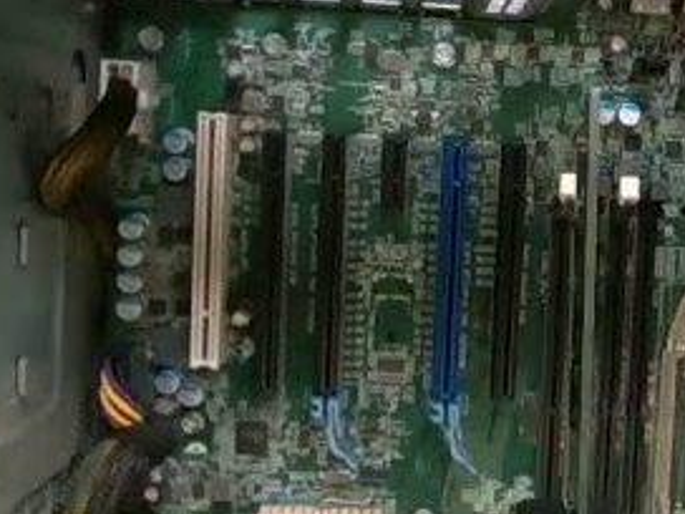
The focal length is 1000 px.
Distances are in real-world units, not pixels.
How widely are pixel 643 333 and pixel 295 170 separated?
0.135 meters

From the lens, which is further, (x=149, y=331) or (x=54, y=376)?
(x=149, y=331)

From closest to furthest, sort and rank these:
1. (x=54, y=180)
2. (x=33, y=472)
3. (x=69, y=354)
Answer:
(x=54, y=180) < (x=33, y=472) < (x=69, y=354)

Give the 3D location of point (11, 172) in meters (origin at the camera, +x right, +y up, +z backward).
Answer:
(-0.091, 0.024, -0.292)

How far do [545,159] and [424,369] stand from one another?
0.085 m

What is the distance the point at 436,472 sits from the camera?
352mm

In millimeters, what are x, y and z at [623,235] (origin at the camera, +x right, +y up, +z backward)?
(99, 8, -339)

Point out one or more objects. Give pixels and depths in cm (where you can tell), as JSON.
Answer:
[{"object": "motherboard", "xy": [371, 361], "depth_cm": 35.2}, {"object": "ram", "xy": [593, 285]}]

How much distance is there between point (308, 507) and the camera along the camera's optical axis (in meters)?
0.355

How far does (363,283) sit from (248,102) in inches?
2.92

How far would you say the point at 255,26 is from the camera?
349 mm

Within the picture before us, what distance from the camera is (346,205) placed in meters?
0.349

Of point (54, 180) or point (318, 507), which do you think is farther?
point (318, 507)

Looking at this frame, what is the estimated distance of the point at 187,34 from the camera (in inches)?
13.84

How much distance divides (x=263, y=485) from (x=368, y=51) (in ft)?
0.513

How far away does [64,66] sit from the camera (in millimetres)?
327

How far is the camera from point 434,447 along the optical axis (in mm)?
352

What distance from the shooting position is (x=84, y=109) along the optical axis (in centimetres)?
34.7
